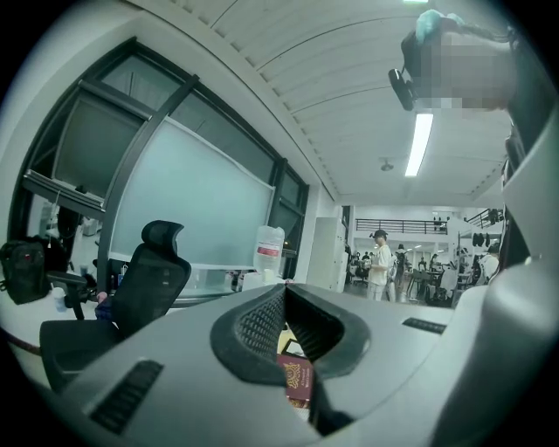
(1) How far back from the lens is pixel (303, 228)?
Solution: 261 centimetres
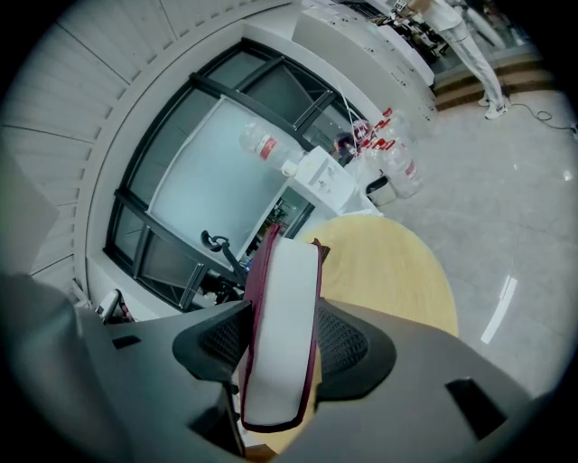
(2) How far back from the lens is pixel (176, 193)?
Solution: 125 centimetres
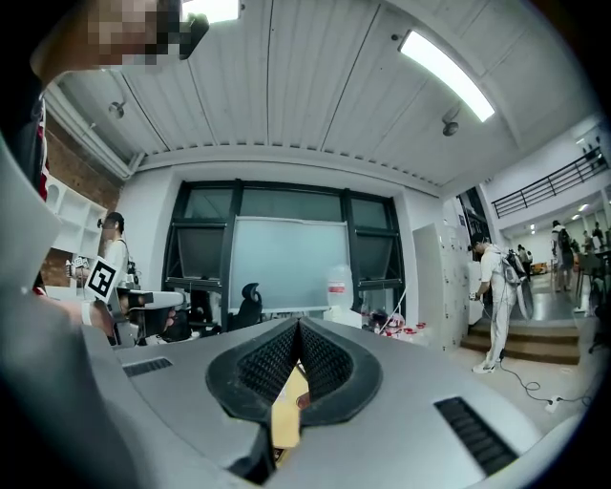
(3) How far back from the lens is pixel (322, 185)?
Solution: 217 centimetres
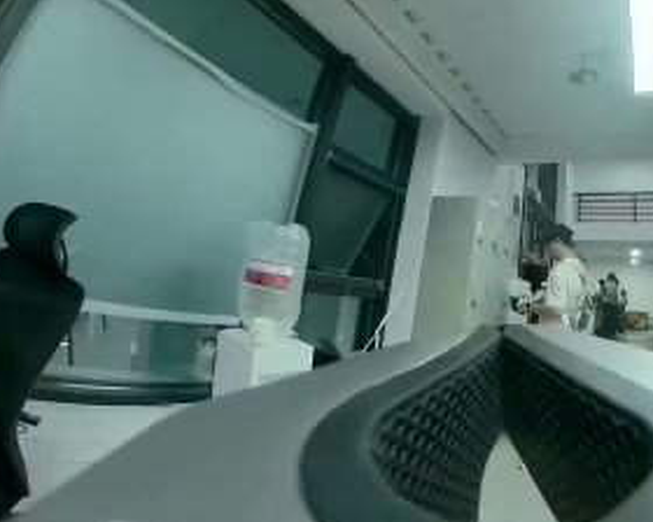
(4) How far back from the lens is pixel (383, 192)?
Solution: 282 centimetres
